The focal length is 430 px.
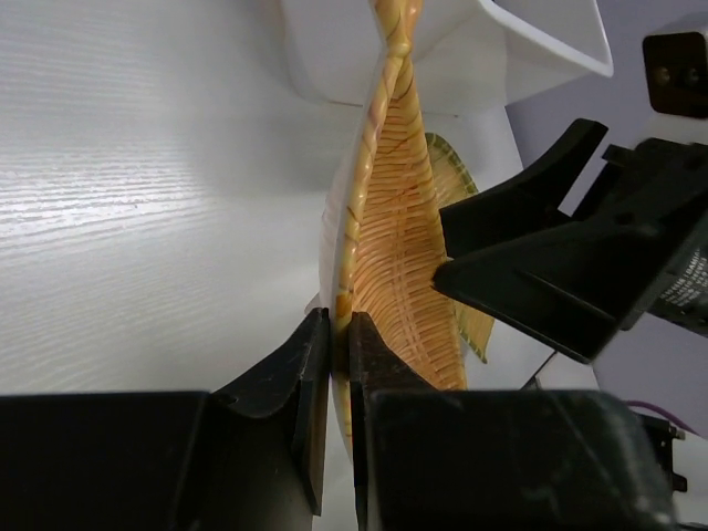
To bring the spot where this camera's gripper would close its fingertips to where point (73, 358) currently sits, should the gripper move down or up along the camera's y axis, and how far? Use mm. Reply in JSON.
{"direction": "down", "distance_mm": 26}

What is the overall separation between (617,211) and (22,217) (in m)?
0.272

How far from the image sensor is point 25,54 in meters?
0.222

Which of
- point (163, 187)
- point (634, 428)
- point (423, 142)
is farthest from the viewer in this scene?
point (163, 187)

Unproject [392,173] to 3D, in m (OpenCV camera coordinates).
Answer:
(0.013, -0.036, 0.157)

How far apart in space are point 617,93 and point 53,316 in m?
0.671

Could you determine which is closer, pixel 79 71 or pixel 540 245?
pixel 540 245

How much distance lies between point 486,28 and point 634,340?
0.544 meters

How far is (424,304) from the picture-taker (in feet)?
0.650

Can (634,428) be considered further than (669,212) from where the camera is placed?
No

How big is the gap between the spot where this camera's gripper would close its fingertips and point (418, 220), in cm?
6.1

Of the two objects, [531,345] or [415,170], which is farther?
[531,345]

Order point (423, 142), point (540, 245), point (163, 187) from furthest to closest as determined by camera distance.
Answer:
1. point (163, 187)
2. point (540, 245)
3. point (423, 142)

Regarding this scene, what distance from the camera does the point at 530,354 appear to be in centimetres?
55.6

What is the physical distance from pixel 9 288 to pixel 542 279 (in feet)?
0.792

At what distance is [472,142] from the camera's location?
0.559 metres

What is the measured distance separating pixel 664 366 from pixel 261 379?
2.345 feet

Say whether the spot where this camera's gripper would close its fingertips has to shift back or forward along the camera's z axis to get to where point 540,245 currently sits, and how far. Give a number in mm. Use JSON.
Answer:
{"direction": "forward", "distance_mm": 32}

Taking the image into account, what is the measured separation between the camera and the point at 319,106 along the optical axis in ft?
1.210

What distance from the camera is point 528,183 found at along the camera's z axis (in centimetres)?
23.4

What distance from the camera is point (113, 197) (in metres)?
0.238

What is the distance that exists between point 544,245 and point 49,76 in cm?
26.4

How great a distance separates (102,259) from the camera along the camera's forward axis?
22.8 centimetres

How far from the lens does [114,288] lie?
0.753ft

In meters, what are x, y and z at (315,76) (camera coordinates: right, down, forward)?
(-0.032, -0.153, 0.338)

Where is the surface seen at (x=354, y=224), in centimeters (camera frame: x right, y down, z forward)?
(-0.1, -1.4, 12.3)

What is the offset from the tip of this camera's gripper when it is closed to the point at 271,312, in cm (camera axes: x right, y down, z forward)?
(-5.2, 1.1, 14.6)
